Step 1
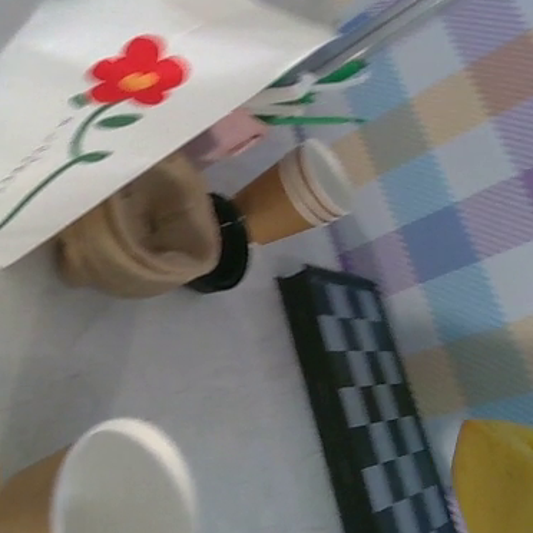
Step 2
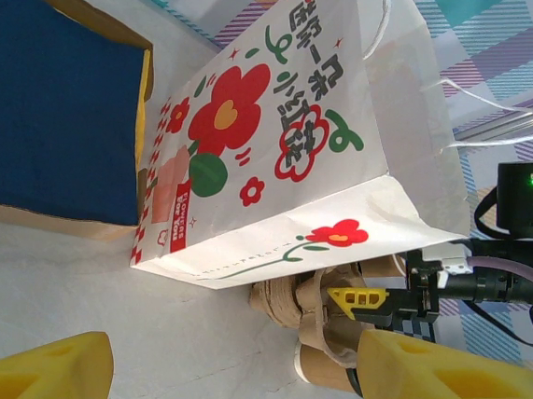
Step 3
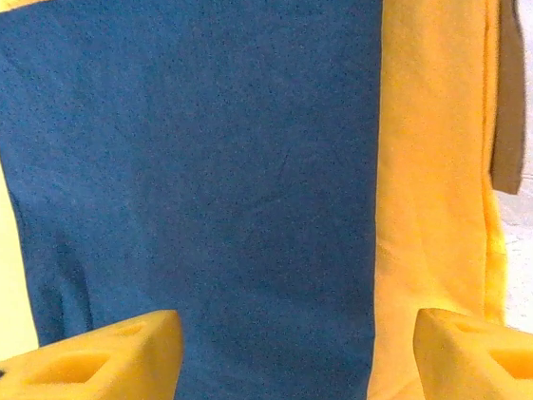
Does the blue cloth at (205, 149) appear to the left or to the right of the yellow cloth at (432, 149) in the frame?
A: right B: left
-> B
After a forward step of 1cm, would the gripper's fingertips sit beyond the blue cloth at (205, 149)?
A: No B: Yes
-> A
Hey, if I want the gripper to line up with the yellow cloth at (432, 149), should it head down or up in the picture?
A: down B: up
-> B
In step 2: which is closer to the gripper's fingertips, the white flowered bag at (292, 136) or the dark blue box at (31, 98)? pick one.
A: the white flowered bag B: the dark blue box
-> A
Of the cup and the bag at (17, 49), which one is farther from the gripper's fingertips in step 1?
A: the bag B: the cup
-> B
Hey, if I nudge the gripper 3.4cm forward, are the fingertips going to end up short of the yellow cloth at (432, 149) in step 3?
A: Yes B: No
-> B
